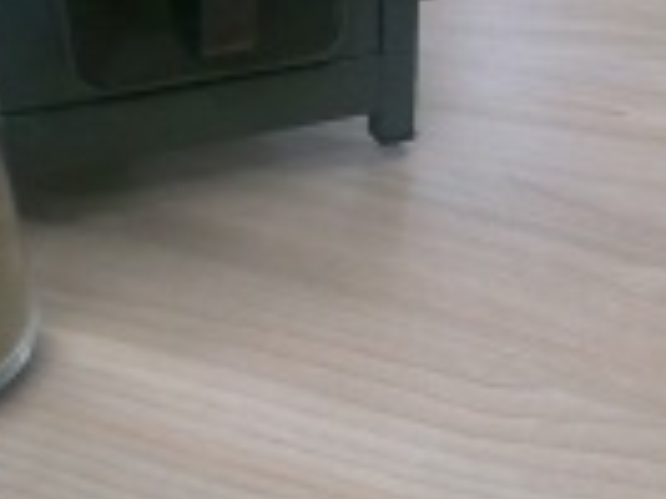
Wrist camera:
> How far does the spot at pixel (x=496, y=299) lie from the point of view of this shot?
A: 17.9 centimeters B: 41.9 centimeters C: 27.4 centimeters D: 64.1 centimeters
C: 27.4 centimeters
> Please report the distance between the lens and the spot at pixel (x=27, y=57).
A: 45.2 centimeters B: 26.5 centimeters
B: 26.5 centimeters
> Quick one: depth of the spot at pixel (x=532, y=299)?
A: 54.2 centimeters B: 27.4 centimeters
B: 27.4 centimeters
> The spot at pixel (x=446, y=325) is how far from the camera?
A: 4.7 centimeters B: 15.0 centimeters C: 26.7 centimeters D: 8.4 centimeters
C: 26.7 centimeters
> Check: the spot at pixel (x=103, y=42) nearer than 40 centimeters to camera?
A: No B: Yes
B: Yes
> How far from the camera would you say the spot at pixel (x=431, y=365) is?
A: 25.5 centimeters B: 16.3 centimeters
A: 25.5 centimeters
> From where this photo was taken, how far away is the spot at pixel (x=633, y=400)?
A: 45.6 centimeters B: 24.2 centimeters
B: 24.2 centimeters
